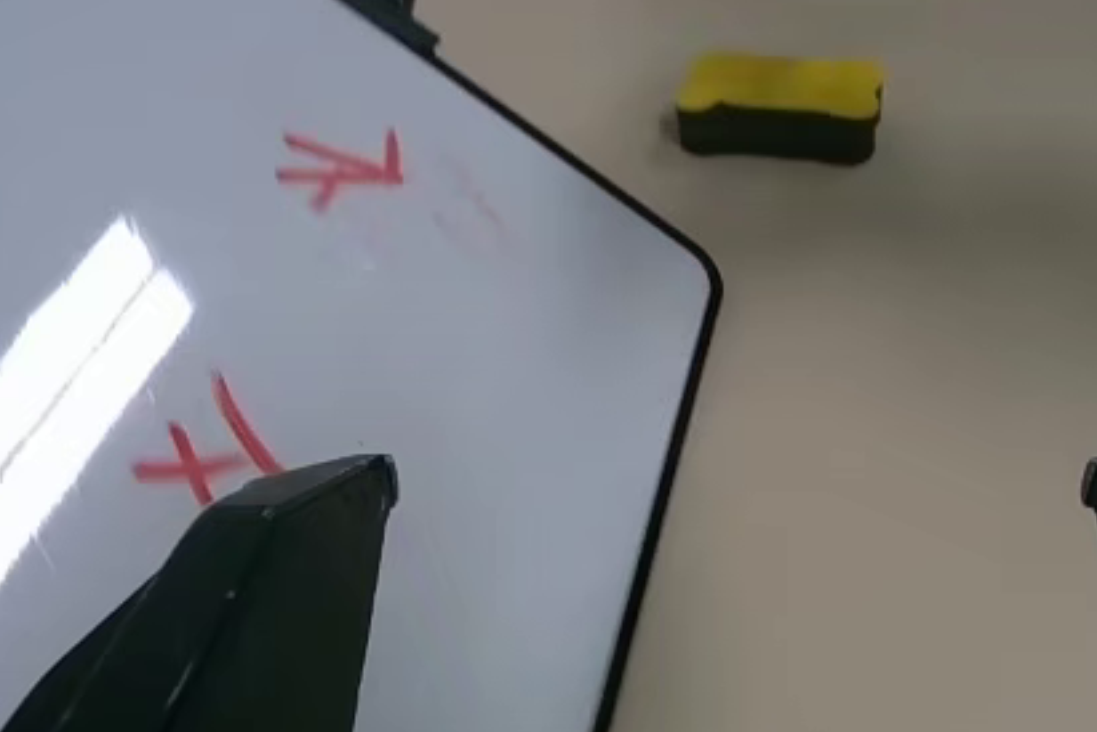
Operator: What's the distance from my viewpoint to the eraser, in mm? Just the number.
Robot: 339
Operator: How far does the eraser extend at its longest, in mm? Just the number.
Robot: 65
